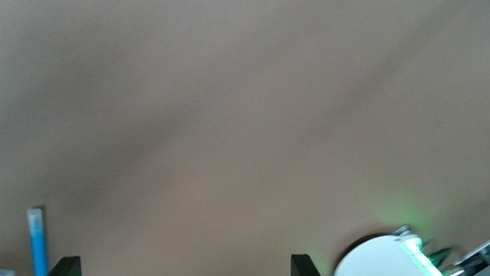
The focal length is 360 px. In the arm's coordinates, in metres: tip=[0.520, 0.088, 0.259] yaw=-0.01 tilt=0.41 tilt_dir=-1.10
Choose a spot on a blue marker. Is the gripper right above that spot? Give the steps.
Blue marker: pixel (36, 214)
Going straight down, the gripper lands at: (150, 79)
Error right in the image ~ -0.153 m
Error up in the image ~ -0.158 m
Image right, in the arm's axes = (cos(yaw), sin(yaw)) = (cos(-0.01), sin(-0.01)) = (1.000, -0.010)
Image up, in the arm's axes = (-sin(yaw), cos(yaw)) = (0.010, 1.000)
Move = error right * image right + error up * image up = -0.153 * (1.000, -0.010) + (-0.158) * (0.010, 1.000) = (-0.155, -0.156) m
Target = tip + move = (0.520, 0.088) + (-0.155, -0.156) = (0.365, -0.068) m
Length of the move = sqrt((-0.155)**2 + (-0.156)**2) = 0.220 m
Lined up (within 0.02 m)? 0.220 >= 0.02, so no
